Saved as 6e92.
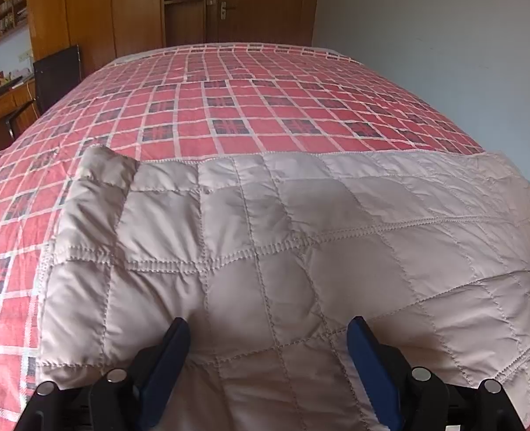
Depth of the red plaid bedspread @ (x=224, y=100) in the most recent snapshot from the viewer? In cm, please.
44.1 centimeters
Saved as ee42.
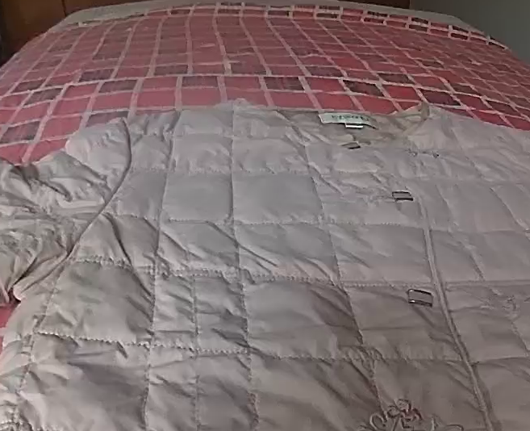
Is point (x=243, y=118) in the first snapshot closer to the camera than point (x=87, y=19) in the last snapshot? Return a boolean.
true
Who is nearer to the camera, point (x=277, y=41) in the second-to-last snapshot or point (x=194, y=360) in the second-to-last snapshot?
point (x=194, y=360) in the second-to-last snapshot
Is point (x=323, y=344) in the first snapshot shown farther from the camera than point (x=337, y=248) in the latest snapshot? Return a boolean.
false
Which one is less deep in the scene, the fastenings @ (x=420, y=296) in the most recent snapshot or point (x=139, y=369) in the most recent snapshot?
point (x=139, y=369) in the most recent snapshot
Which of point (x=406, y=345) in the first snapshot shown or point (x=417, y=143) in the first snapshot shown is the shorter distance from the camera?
point (x=406, y=345) in the first snapshot shown
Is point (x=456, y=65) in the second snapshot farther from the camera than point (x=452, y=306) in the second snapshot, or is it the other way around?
point (x=456, y=65) in the second snapshot
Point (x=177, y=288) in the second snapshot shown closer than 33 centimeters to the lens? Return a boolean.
true
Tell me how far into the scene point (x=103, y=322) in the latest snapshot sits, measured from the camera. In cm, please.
22.3 centimeters
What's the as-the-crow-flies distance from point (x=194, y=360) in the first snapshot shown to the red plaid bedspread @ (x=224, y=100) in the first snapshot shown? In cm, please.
43.0 centimeters
